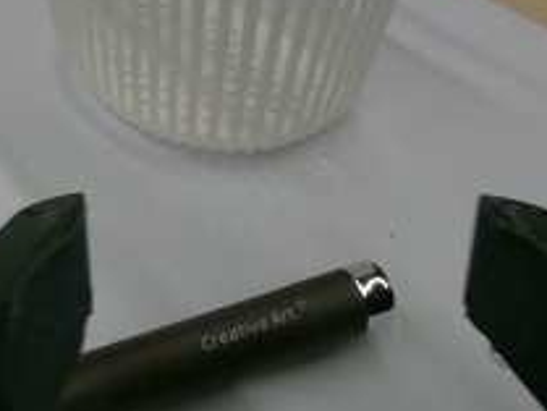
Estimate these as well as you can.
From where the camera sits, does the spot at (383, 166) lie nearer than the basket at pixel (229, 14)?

No.

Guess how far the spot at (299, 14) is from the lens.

6.1 inches.

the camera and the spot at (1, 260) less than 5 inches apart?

Yes.

